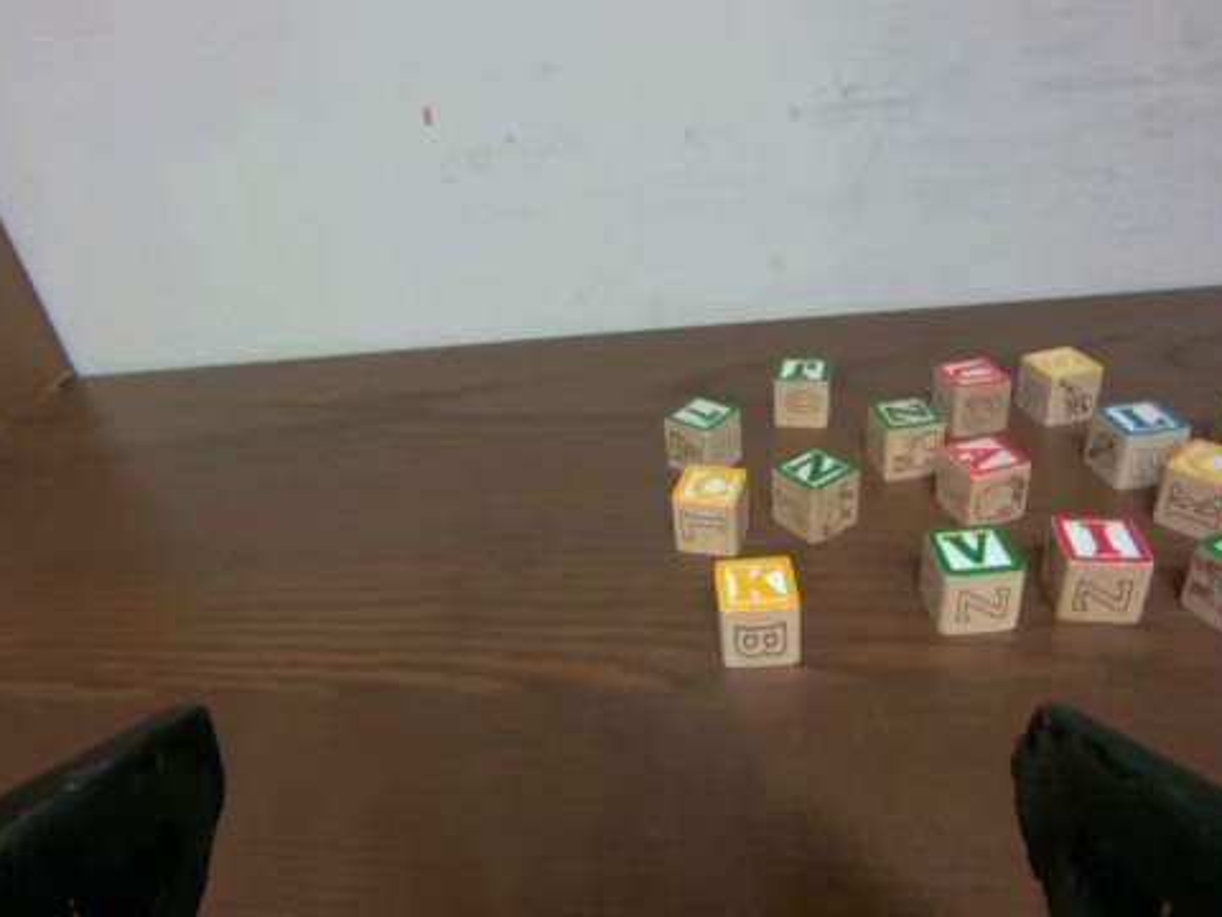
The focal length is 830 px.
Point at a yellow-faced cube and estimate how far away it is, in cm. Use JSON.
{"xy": [759, 599], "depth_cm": 31.1}
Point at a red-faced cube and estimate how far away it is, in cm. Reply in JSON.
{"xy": [986, 472], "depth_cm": 36.3}
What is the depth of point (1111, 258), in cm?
56.7
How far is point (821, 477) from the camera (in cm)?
37.5
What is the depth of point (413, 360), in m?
0.629
